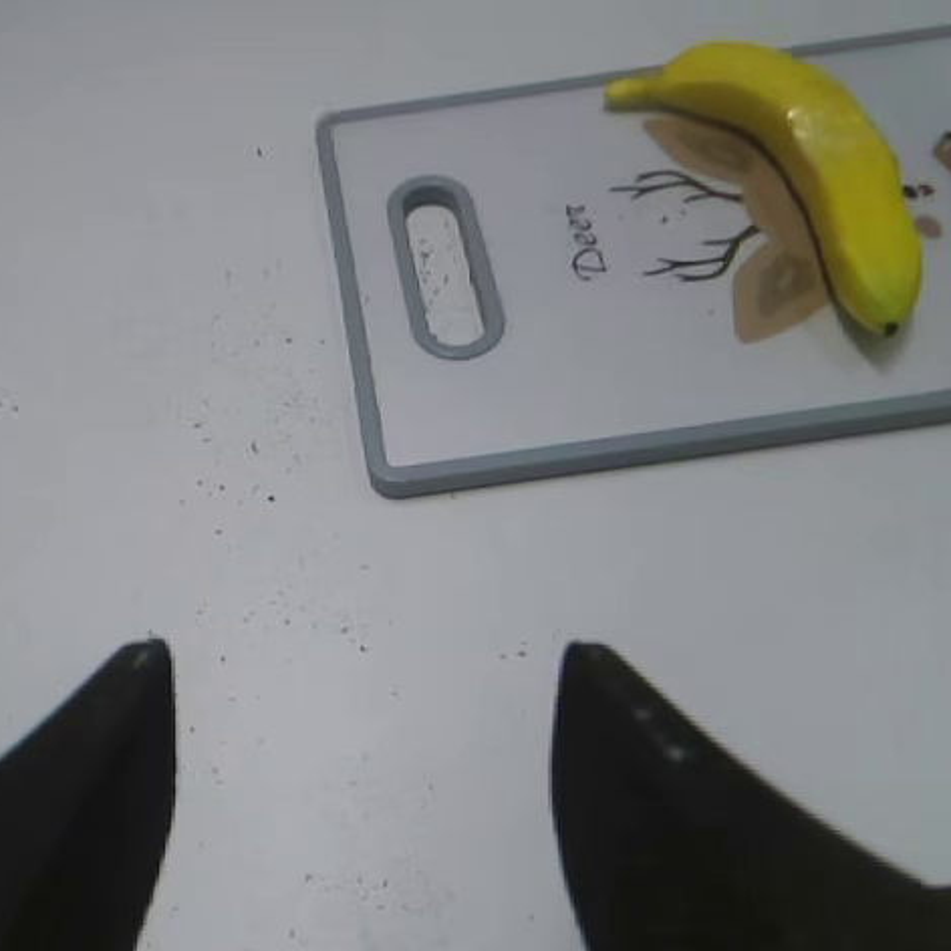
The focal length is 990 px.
Operator: Camera view: the board at column 542, row 434 left or right of the gripper? Format: JSON
Robot: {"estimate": "right"}
Operator: how far do I still have to push forward to be even with the board at column 542, row 434
In m, please. Format: JSON
Robot: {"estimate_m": 0.265}
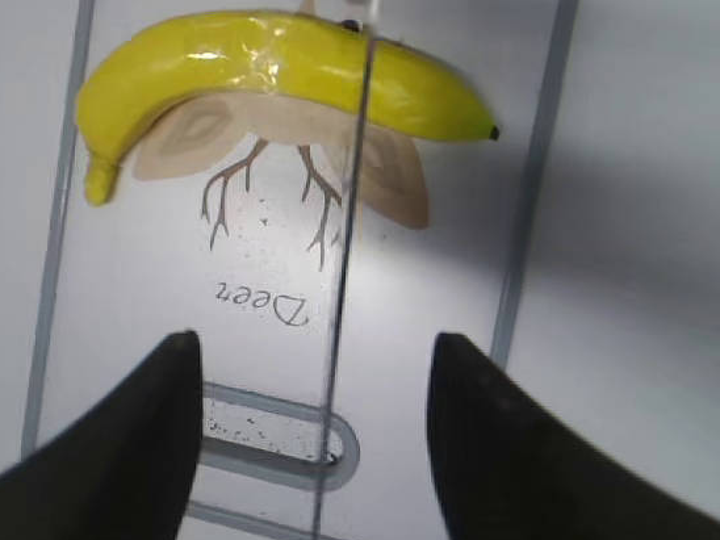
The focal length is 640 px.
Operator: Camera view: the banana at column 273, row 66 left or right of the gripper? Format: JSON
Robot: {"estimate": "left"}
Operator: how far do I still have to push forward to be even with the banana at column 273, row 66
In m, please. Format: JSON
Robot: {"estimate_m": 0.167}
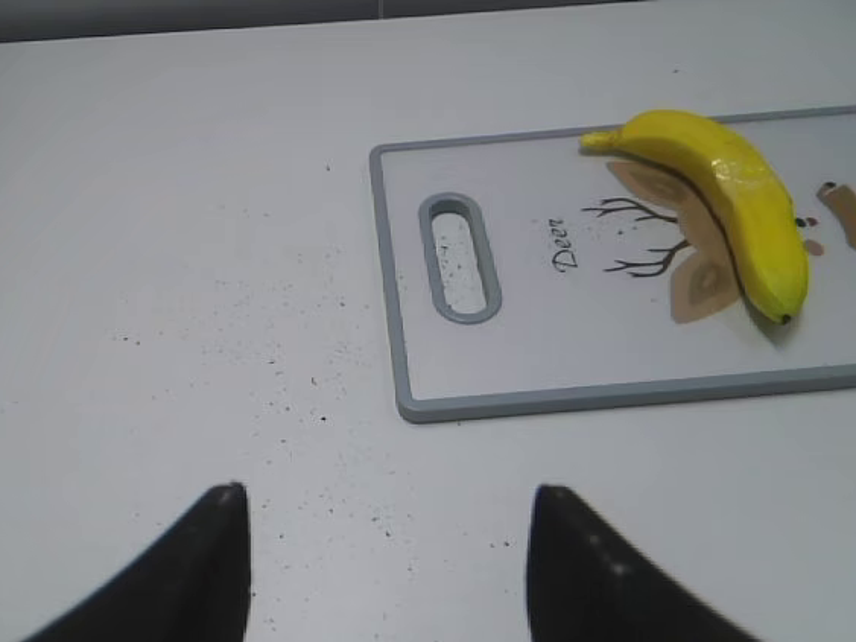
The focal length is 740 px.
Operator: Camera view: the cutting board at column 523, row 367 left or right of the gripper? Format: JSON
Robot: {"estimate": "right"}
Operator: how far do I still have to push forward to be even with the cutting board at column 523, row 367
In m, please. Format: JSON
Robot: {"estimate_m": 0.270}
